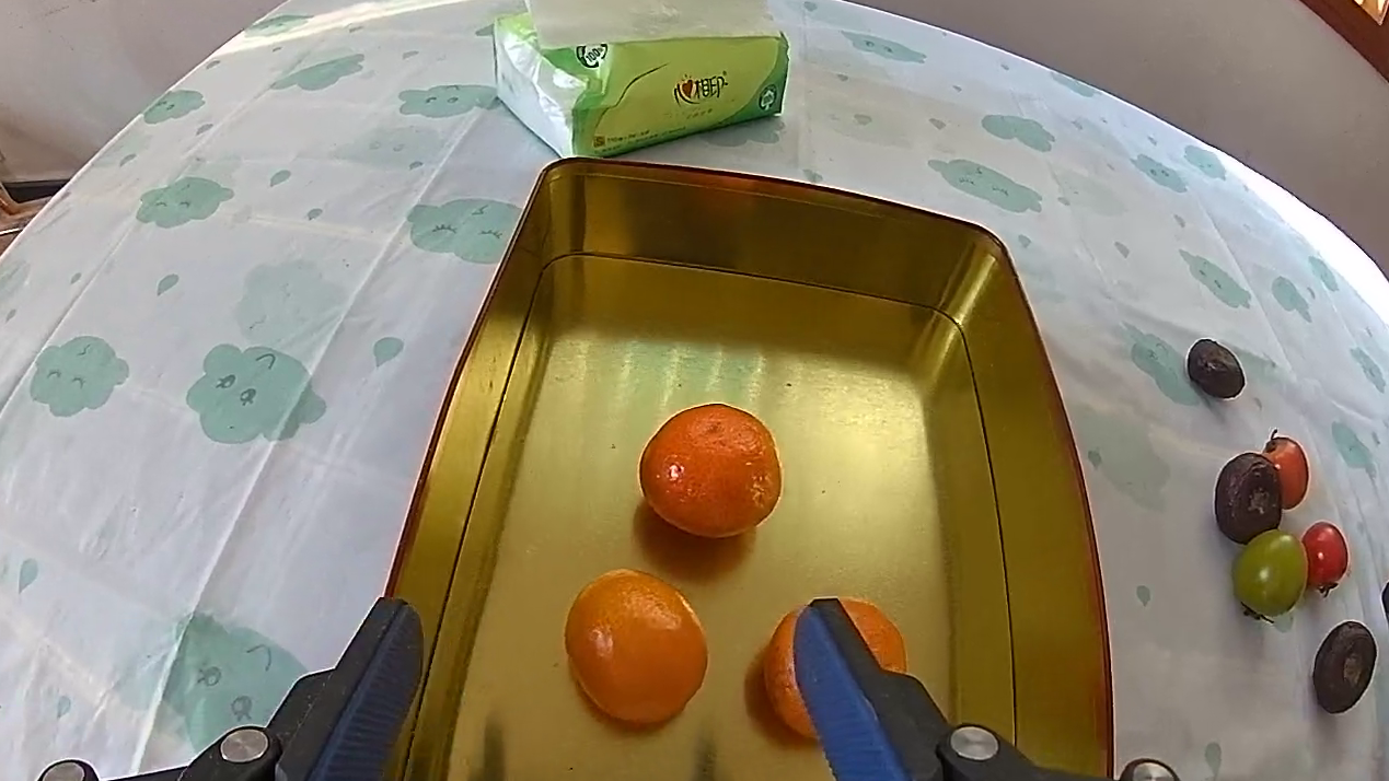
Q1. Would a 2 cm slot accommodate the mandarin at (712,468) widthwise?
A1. no

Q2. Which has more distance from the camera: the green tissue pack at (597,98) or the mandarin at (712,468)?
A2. green tissue pack

